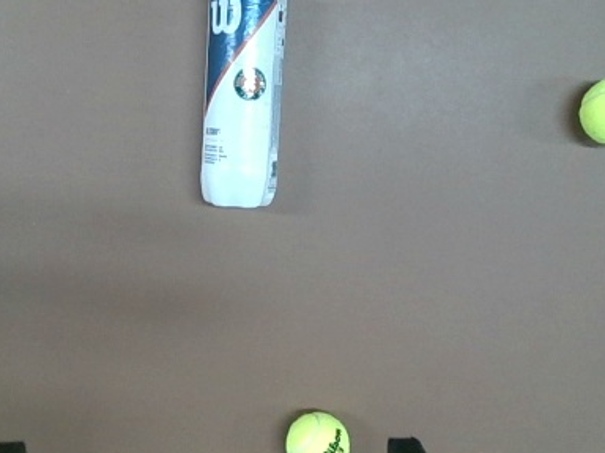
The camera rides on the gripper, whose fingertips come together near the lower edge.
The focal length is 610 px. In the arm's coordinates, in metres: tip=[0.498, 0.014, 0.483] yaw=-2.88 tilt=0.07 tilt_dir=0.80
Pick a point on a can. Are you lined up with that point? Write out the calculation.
Can: at (246, 92)
Spot straight below the gripper: (261, 213)
Offset right in the picture ~ -0.011 m
Offset up in the picture ~ 0.122 m
Picture right, in the arm's axes = (cos(yaw), sin(yaw)) = (cos(-2.88), sin(-2.88)) = (-0.966, -0.259)
Picture up, in the arm's axes = (-sin(yaw), cos(yaw)) = (0.259, -0.966)
Move = offset right * picture right + offset up * picture up = -0.011 * (-0.966, -0.259) + 0.122 * (0.259, -0.966) = (0.042, -0.115) m
Target = tip + move = (0.498, 0.014) + (0.042, -0.115) = (0.540, -0.101) m
Distance to move = sqrt(0.042**2 + (-0.115)**2) = 0.122 m
Lined up (within 0.02 m)? 0.122 >= 0.02, so no
